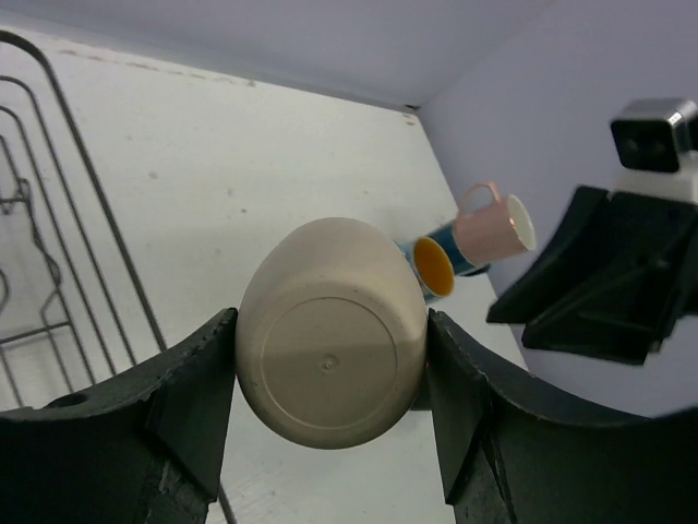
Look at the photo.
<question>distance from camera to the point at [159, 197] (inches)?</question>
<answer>around 17.7 in</answer>
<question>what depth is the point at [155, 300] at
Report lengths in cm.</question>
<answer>around 40.6 cm</answer>
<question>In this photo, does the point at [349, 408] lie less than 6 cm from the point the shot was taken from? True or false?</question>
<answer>false</answer>
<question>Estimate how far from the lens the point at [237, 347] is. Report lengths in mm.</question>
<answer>around 121 mm</answer>
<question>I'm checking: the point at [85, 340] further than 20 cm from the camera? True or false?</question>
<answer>true</answer>
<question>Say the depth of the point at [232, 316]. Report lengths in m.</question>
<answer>around 0.133 m</answer>
